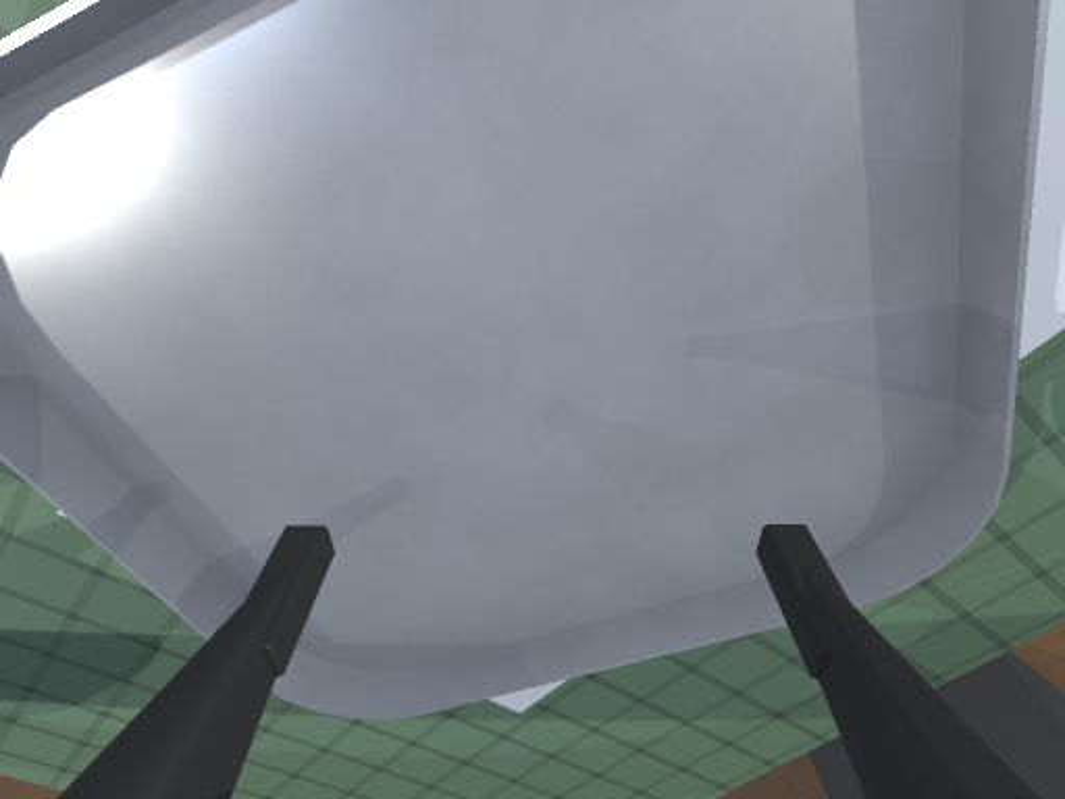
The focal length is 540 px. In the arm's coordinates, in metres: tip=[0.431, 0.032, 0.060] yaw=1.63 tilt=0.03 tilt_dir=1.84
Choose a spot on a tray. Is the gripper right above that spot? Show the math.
Tray: at (514, 311)
Spot straight below the gripper: (533, 340)
Error right in the picture: about -0.006 m
Error up in the picture: about 0.010 m
Picture right, in the arm's axes = (cos(yaw), sin(yaw)) = (cos(1.63), sin(1.63)) = (-0.059, 0.998)
Picture up, in the arm's axes = (-sin(yaw), cos(yaw)) = (-0.998, -0.059)
Move = error right * picture right + error up * picture up = -0.006 * (-0.059, 0.998) + 0.010 * (-0.998, -0.059) = (-0.010, -0.007) m
Target = tip + move = (0.431, 0.032) + (-0.010, -0.007) = (0.421, 0.025) m
Length of the move = sqrt((-0.010)^2 + (-0.007)^2) = 0.012 m
Lined up (within 0.02 m)? 0.012 < 0.02, so yes
